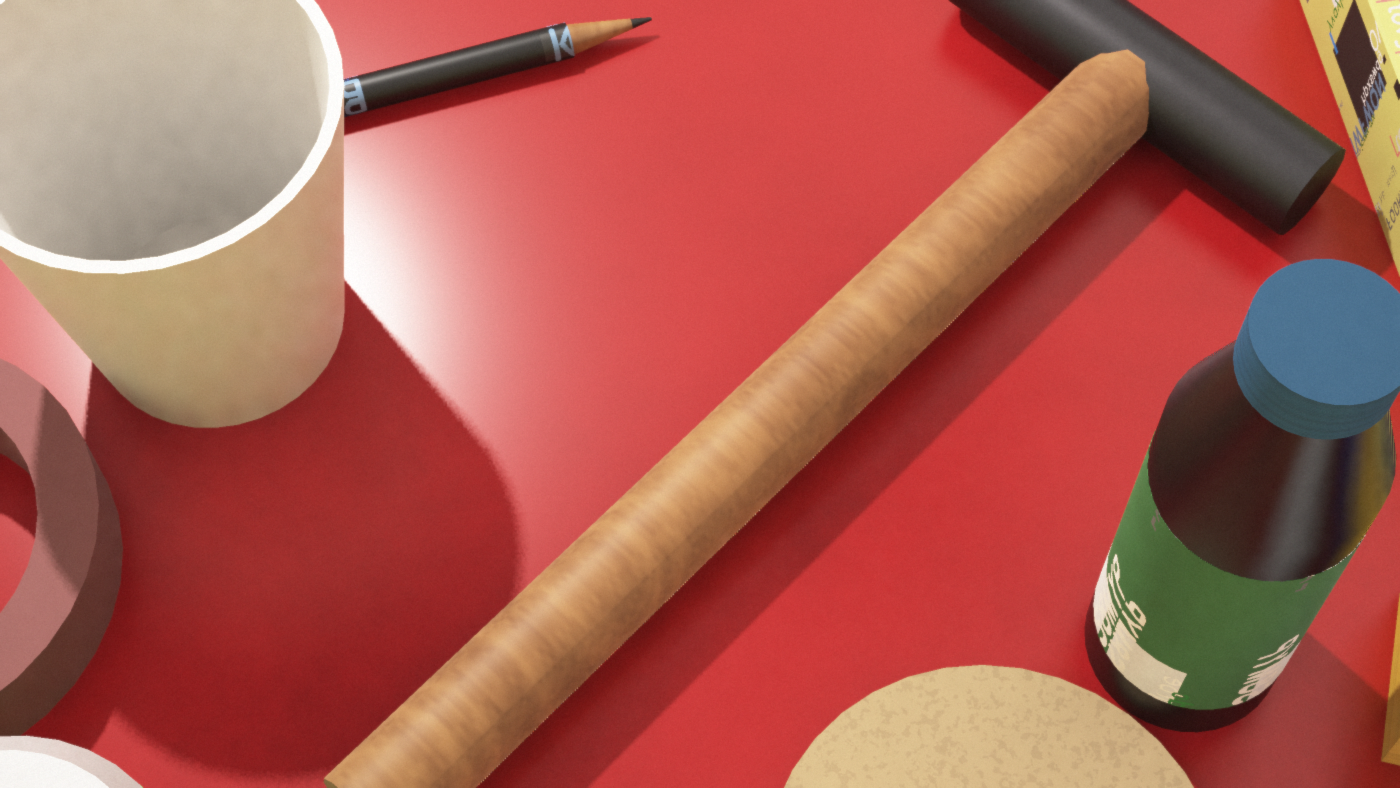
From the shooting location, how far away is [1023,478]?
1.779ft

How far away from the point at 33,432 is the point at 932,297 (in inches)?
8.48

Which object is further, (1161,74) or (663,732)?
(1161,74)

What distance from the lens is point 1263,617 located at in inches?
17.77

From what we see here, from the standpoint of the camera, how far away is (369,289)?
1.865 feet

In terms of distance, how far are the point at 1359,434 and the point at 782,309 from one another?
19.0cm

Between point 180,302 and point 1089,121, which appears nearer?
point 180,302

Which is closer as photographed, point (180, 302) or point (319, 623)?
point (180, 302)

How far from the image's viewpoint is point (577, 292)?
1.863ft

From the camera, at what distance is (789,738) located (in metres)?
0.511

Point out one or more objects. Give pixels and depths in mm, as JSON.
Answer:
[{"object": "pen", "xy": [477, 63], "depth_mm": 591}]

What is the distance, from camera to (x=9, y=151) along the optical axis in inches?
20.12

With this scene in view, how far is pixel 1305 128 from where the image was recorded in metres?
0.561

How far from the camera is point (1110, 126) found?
1.850 ft

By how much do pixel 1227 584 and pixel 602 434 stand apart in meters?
0.170

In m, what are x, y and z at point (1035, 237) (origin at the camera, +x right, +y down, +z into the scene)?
(0.084, -0.039, 0.559)

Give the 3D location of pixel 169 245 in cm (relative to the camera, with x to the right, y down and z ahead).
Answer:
(-13.6, -3.8, 57.0)
